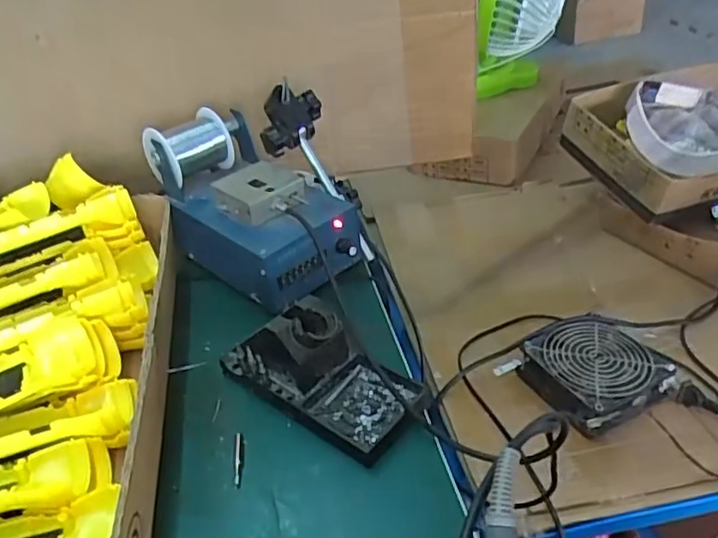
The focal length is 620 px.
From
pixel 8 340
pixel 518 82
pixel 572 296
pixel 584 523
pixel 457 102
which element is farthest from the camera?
pixel 518 82

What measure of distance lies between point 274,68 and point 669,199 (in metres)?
0.533

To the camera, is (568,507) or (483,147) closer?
(568,507)

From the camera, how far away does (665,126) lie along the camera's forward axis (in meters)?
0.951

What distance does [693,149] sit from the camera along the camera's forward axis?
891 mm

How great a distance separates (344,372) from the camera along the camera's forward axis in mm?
495

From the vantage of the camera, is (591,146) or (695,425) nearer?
(695,425)

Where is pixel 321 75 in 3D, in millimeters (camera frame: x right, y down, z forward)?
(-43, -224, 724)

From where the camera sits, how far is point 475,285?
3.201 feet

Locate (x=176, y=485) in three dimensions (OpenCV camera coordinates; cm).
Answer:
(-12.6, 15.0, 43.2)

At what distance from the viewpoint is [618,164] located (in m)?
0.875

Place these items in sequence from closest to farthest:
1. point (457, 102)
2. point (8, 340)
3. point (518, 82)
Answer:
point (8, 340), point (457, 102), point (518, 82)

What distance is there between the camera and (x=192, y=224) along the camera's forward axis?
0.615 meters

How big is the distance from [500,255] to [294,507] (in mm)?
692

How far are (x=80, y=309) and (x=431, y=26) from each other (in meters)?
0.519

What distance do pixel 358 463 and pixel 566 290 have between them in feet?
1.763

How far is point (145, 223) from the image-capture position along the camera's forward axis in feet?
2.058

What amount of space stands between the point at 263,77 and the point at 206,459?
0.467m

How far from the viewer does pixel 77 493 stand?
38.7cm

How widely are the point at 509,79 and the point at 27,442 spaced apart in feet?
3.871

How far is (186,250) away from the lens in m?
0.656

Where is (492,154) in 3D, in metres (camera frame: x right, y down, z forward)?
(0.241, -0.207, 1.125)

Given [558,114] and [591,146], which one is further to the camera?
[558,114]
